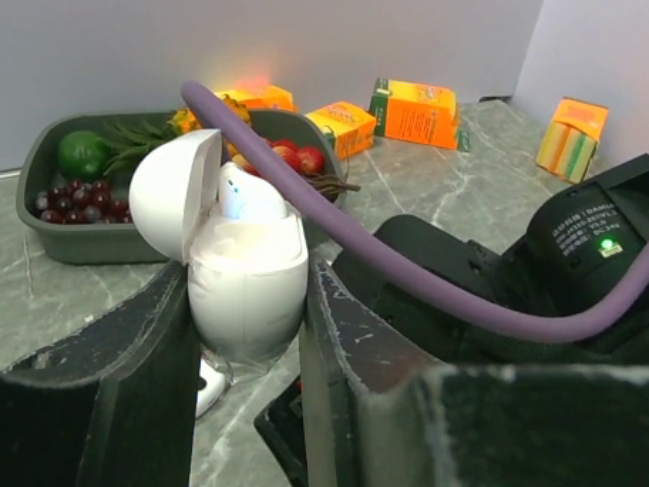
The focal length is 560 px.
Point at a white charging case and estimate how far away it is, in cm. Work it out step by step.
Position in the image: (246, 261)
Edges: (171, 141), (289, 343)
Size in the image = sqrt((289 - 171)**2 + (343 - 141)**2) = 234 px
True size ~ 4.7 cm
Depth = focal length * true size / size in the image = 560 * 4.7 / 234 = 11.2 cm
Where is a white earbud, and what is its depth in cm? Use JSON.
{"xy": [249, 200], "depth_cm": 13.1}
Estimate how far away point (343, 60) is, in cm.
87.2
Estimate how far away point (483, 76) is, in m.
1.002
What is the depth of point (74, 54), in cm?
70.1
